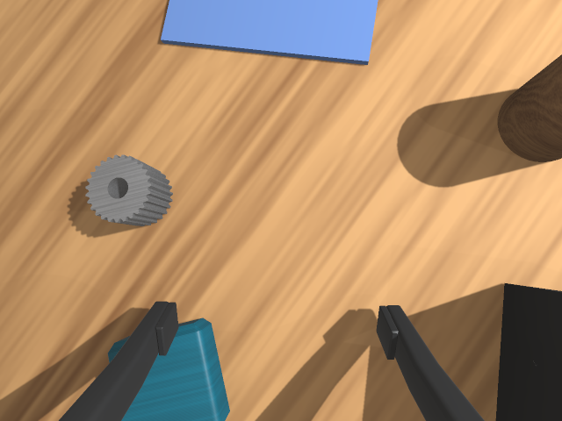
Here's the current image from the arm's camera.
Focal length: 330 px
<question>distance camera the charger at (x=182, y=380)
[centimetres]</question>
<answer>roughly 12.0 centimetres</answer>
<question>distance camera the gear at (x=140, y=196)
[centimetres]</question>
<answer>roughly 12.5 centimetres</answer>
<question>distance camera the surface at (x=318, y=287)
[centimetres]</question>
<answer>roughly 13.4 centimetres</answer>
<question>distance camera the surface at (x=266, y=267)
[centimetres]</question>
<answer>roughly 13.7 centimetres</answer>
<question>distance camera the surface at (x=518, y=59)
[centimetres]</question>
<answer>roughly 13.7 centimetres</answer>
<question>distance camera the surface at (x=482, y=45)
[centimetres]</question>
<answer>roughly 14.0 centimetres</answer>
